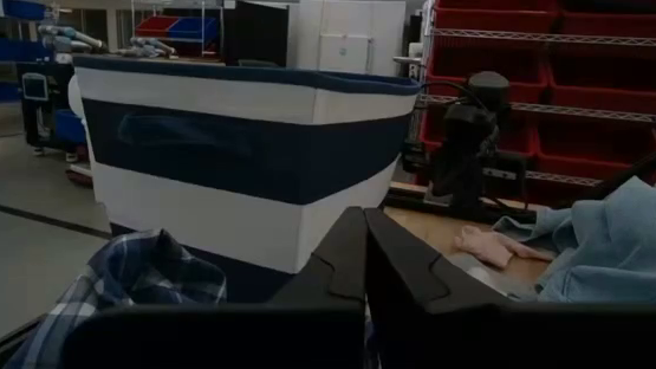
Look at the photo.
Distance the end effector must still advance to draw even with the plaid shirt at [144, 270] in centimeters? Just the number.
6.4
What horizontal-and-vertical displacement aligns the gripper with the plaid shirt at [144, 270] in centimeters? Just the number. Positive means right and up.
[-10.5, -6.1]
Give the depth of the bin at [241, 150] relative to the camera. (Unit: centimeters) Just the number.
28.2
I need to line up with the bin at [241, 150]. How far sideways in centimeters? Just the number. Count right as positive.
-7.8
